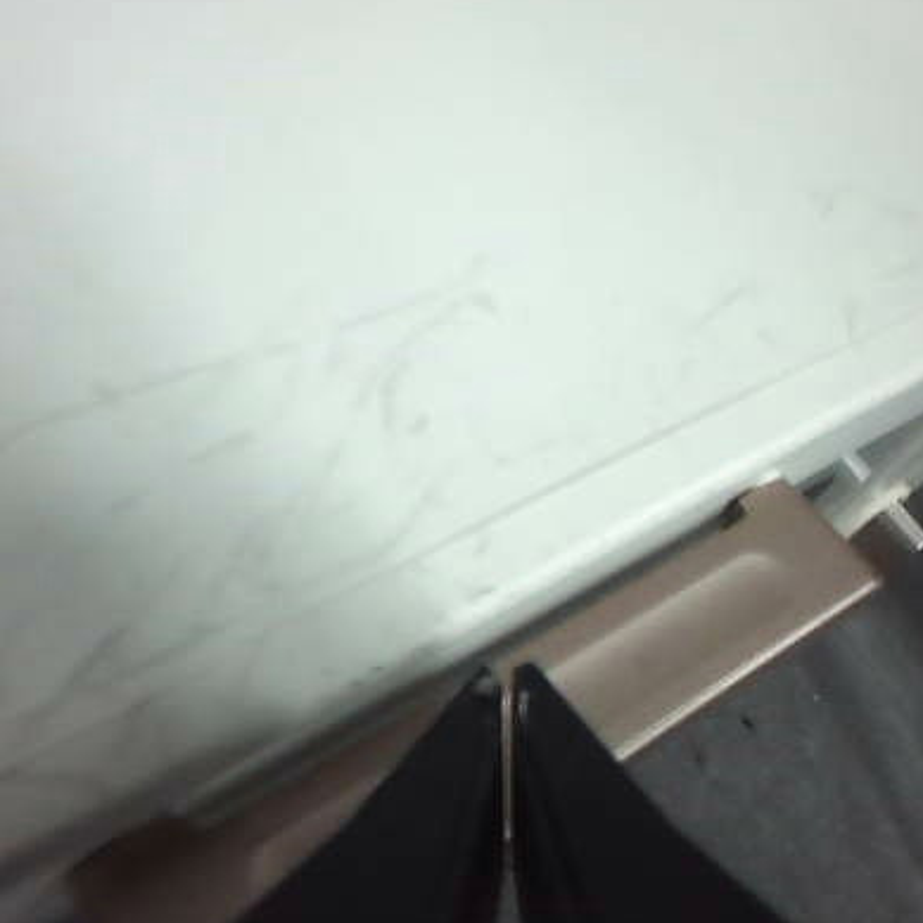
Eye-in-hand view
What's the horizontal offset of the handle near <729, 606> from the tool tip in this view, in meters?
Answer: 0.037 meters to the right
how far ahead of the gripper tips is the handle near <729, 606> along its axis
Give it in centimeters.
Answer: roughly 4.5 centimeters
